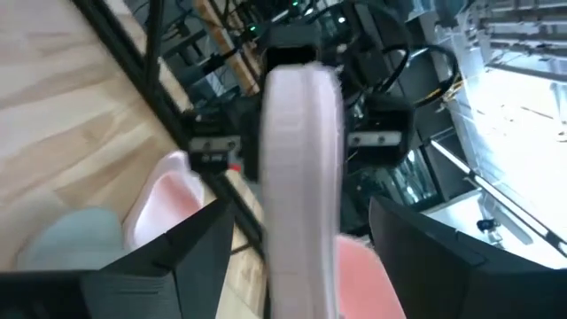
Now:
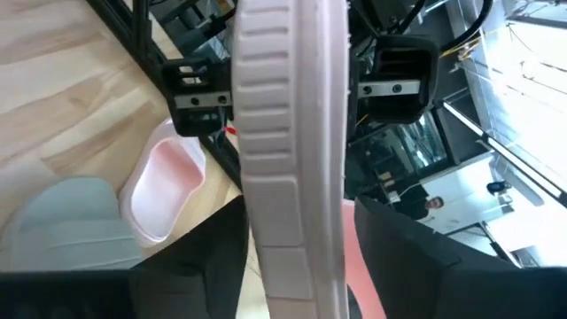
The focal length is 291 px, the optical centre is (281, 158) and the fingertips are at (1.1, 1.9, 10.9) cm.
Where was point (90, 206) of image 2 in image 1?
[97, 236]
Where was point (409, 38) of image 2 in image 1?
[391, 98]
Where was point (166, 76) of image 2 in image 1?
[184, 122]
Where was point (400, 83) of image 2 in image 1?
[383, 135]
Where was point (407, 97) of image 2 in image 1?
[390, 147]
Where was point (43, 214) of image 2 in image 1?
[56, 243]
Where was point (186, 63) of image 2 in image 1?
[204, 113]
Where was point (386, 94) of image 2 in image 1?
[372, 144]
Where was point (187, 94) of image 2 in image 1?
[200, 138]
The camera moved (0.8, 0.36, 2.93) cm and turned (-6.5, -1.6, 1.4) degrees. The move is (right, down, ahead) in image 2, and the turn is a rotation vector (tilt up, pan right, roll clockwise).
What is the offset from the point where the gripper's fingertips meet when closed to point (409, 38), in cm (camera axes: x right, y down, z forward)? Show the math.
Same point in image 1: (391, 98)
Lens distortion: small
Without the rotation = (391, 98) rotated by (6.5, 1.6, -1.4) degrees = (402, 59)
Disparity in y = 59 - 38 = 21 px
Pixels from centre = 59 - 158 = -99 px
Depth = (focal length * move down - pixels from centre * move ahead) / disparity = (291 * 0.36 - (-99) * 2.93) / 21 = (104.76 - (-290.07)) / 21 = 394.83 / 21 = 18.8 cm
Right of the camera = (x - centre x) * depth / focal length = (409 - 281) * 18.8 / 291 = 8.3 cm
Down from the camera = (y - centre y) * depth / focal length = (38 - 158) * 18.8 / 291 = -7.8 cm
Offset = (right, down, depth) - fingertips = (8.3, -7.8, 18.8) - (1.1, 1.9, 10.9) = (7.2, -9.7, 7.9) cm
Would the fingertips close on that exact spot? no
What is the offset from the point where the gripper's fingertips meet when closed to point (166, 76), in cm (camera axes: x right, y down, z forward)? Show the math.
Same point in image 1: (184, 122)
Lens distortion: small
Without the rotation = (184, 122) rotated by (6.5, 1.6, -1.4) degrees = (190, 91)
Disparity in x = 190 - 166 = 24 px
Pixels from centre = 190 - 281 = -91 px
Depth = (focal length * move right - pixels from centre * move ahead) / disparity = (291 * 0.8 - (-91) * 2.93) / 24 = (232.8 - (-266.63)) / 24 = 499.43 / 24 = 20.8 cm
Right of the camera = (x - centre x) * depth / focal length = (166 - 281) * 20.8 / 291 = -8.2 cm
Down from the camera = (y - centre y) * depth / focal length = (76 - 158) * 20.8 / 291 = -5.9 cm
Offset = (right, down, depth) - fingertips = (-8.2, -5.9, 20.8) - (1.1, 1.9, 10.9) = (-9.3, -7.8, 9.9) cm
Would the fingertips close on that exact spot? no
